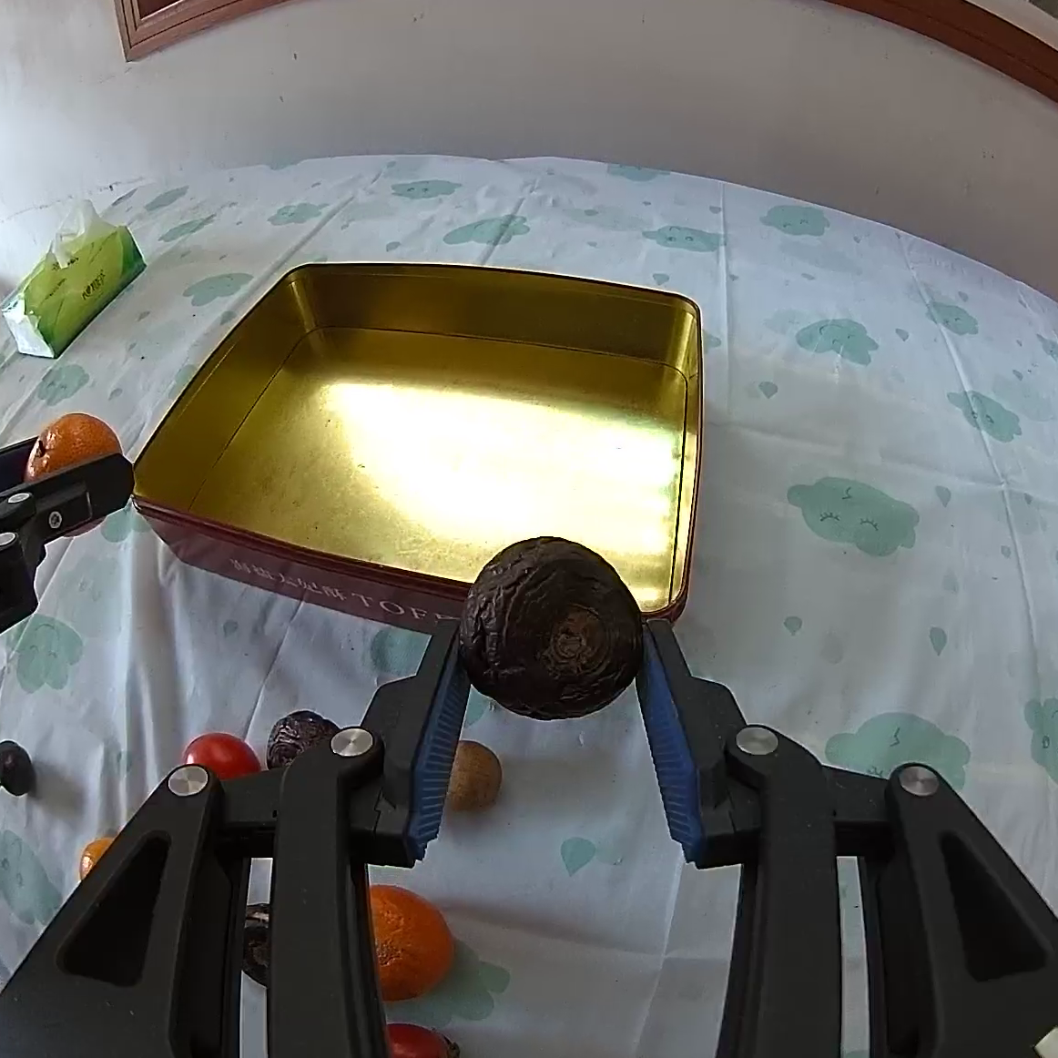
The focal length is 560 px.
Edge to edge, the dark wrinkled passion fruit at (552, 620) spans 3.7 cm.
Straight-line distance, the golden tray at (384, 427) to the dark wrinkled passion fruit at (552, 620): 20.1 cm.
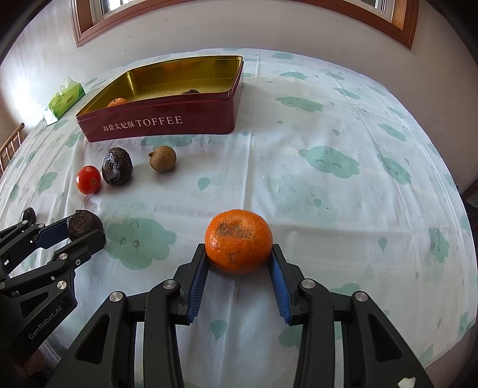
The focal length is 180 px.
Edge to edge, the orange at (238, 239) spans 3.9 cm.
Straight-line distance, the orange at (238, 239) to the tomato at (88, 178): 16.3 cm.
